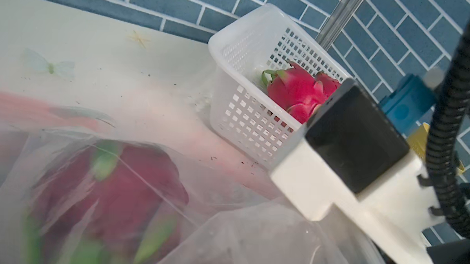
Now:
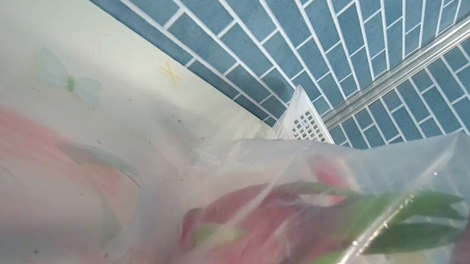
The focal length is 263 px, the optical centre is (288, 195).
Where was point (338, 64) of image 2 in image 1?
out of view
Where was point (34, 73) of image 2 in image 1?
[24, 68]
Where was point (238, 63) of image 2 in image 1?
[204, 7]
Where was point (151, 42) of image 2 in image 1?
[121, 18]
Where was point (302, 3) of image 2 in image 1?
out of view
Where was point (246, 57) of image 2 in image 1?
out of view
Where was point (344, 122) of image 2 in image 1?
[346, 25]
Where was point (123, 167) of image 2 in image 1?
[100, 116]
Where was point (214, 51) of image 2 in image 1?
[177, 4]
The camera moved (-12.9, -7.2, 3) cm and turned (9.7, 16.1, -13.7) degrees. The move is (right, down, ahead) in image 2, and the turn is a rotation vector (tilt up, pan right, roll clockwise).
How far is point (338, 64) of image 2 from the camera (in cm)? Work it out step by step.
Match in image 1: out of view, so can't triangulate
Estimated depth ≈ 55.9 cm
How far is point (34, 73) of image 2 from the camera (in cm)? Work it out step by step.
Match in image 1: (24, 68)
Lens distortion: small, but non-square pixels can throw off triangulation
Estimated depth ≈ 17.8 cm
